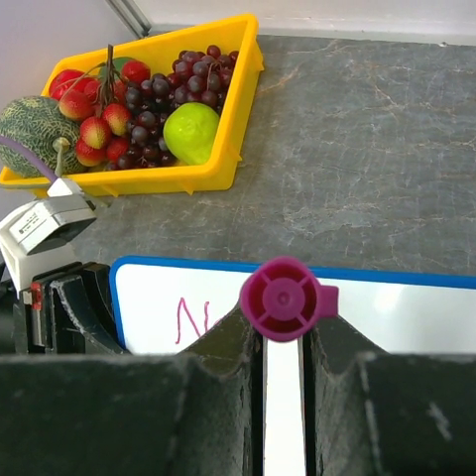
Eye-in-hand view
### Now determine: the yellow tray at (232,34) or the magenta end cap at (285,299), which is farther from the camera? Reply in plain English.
It would be the yellow tray.

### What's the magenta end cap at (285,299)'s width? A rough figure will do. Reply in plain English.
17 mm, roughly.

